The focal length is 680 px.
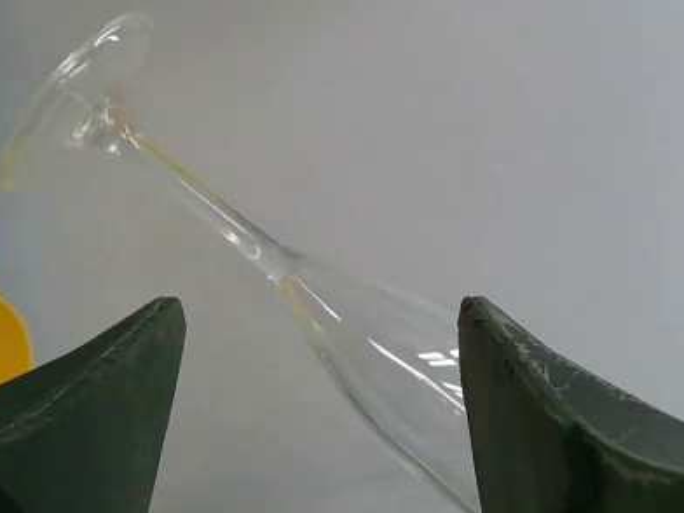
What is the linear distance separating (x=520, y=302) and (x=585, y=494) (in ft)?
1.65

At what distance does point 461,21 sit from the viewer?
534 millimetres

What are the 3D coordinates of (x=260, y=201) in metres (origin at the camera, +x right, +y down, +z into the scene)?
(-0.070, -0.048, 0.590)

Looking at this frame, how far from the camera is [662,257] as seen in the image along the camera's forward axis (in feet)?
1.75

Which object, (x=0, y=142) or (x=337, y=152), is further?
(x=0, y=142)

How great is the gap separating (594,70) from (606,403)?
490 millimetres

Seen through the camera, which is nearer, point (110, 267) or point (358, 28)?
point (358, 28)

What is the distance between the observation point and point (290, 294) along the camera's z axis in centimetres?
58.7

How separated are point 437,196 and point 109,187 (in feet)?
0.97

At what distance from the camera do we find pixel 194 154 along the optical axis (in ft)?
1.96

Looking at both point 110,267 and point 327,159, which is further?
point 110,267

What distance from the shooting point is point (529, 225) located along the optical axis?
55.0cm

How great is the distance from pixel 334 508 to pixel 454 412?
0.14m

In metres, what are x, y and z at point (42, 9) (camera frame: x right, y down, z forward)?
(-0.275, -0.227, 0.609)

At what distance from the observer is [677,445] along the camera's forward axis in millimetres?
71

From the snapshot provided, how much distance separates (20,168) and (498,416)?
61.9 centimetres

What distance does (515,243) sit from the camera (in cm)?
55.4

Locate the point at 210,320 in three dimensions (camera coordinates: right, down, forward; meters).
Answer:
(-0.116, 0.055, 0.609)

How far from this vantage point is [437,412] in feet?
1.87

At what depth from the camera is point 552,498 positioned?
0.275 feet

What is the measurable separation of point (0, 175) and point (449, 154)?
0.41m
